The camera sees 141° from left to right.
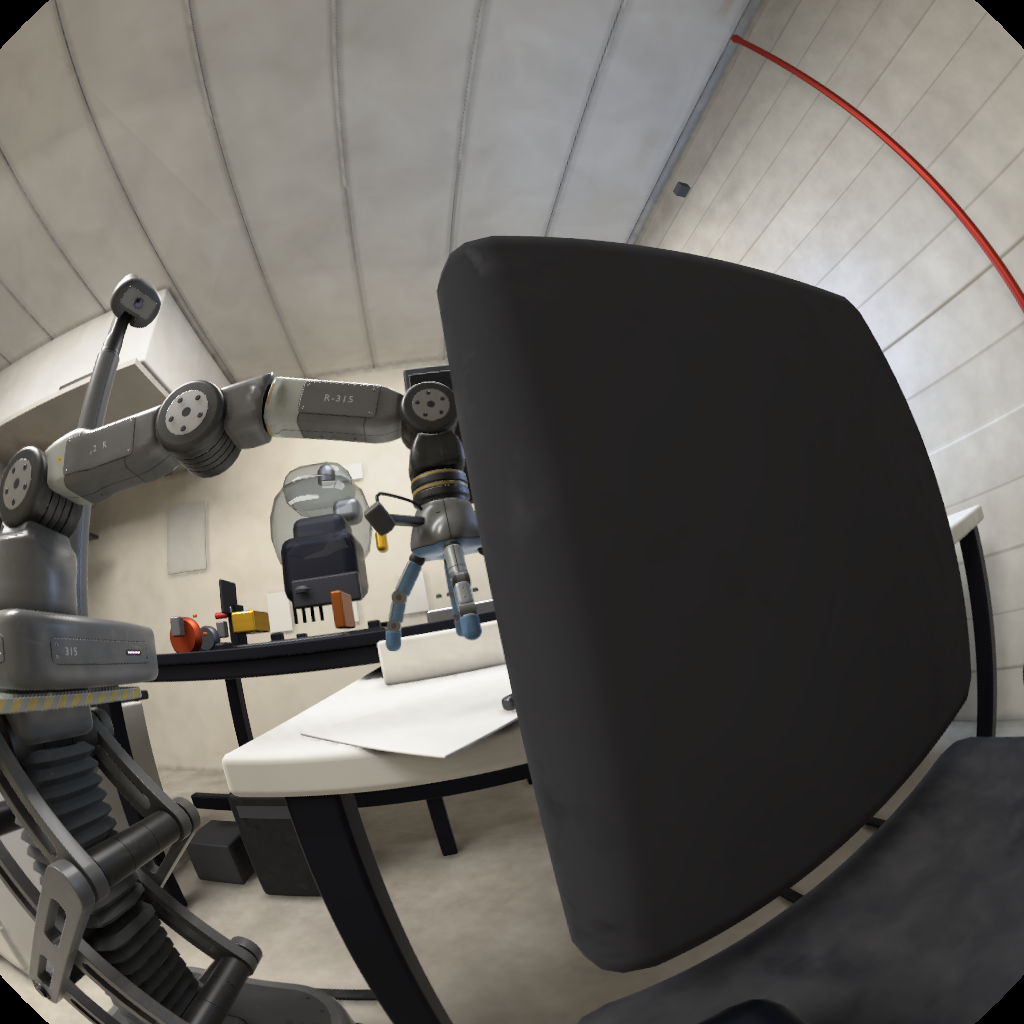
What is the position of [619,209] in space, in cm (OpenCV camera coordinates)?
(67.7, -190.4, 207.9)

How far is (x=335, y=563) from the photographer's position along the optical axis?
1.656m

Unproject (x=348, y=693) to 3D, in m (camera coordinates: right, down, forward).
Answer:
(-0.305, 0.338, 0.684)

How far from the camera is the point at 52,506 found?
27.9 cm

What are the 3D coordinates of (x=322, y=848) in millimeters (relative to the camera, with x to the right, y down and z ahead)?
(-183, 324, 279)

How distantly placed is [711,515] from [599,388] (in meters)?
0.090

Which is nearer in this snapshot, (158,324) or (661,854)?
(661,854)

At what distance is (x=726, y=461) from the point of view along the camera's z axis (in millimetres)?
214

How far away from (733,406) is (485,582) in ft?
9.027

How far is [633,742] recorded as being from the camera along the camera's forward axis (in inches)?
6.42

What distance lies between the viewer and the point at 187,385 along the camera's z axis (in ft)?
1.131

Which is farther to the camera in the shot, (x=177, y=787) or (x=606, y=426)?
(x=177, y=787)

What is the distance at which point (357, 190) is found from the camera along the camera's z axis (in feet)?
5.354

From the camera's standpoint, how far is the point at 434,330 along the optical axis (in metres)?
2.973

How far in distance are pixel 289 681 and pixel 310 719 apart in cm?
255.7

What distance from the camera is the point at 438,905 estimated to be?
2.766ft

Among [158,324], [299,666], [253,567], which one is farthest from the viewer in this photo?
[253,567]

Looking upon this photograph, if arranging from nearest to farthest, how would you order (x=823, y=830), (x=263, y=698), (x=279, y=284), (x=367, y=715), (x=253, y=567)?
(x=823, y=830), (x=367, y=715), (x=279, y=284), (x=263, y=698), (x=253, y=567)

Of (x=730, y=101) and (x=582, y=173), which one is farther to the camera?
(x=582, y=173)

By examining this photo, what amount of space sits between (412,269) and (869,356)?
265.8 centimetres

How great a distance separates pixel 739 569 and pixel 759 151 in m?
2.207

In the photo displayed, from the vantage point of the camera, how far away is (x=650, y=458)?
0.205 m

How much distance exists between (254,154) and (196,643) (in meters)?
2.146
